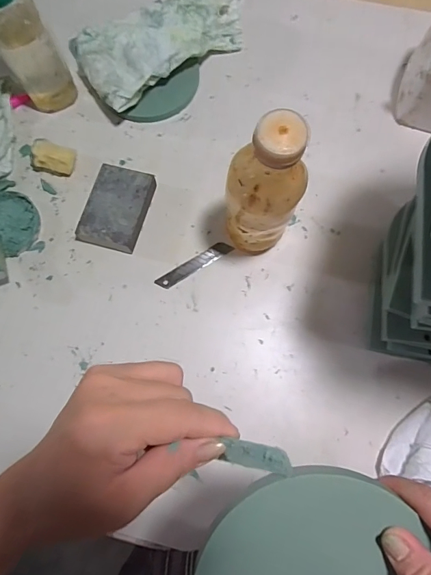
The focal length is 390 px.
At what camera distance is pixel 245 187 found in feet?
1.11

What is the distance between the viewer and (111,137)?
52.0cm

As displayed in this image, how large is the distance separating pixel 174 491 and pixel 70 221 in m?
0.34

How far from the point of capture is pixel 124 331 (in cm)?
46.0

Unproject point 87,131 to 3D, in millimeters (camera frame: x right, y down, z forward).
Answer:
(-172, -209, 525)

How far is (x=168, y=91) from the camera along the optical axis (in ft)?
1.74

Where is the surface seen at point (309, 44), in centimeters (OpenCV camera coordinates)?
(13.4, -34.6, 55.5)

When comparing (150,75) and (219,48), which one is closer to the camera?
(150,75)

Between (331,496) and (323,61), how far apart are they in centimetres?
55.0

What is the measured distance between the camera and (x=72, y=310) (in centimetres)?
46.9

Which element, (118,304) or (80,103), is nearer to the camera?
(118,304)

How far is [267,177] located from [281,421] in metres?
0.27

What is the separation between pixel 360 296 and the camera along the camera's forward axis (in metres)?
0.46

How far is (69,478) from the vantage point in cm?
18.3

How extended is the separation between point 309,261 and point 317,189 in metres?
0.10

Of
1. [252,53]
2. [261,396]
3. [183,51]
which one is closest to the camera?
[261,396]

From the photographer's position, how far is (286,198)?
13.41 inches

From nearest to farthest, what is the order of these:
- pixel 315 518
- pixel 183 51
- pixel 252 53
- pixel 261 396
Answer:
pixel 315 518, pixel 261 396, pixel 183 51, pixel 252 53

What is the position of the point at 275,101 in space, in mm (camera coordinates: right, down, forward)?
(82, -255, 536)

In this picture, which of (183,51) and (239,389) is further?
(183,51)

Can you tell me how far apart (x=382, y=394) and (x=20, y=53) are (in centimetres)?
56.0

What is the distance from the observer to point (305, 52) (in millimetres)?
552

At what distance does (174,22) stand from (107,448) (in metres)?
0.51
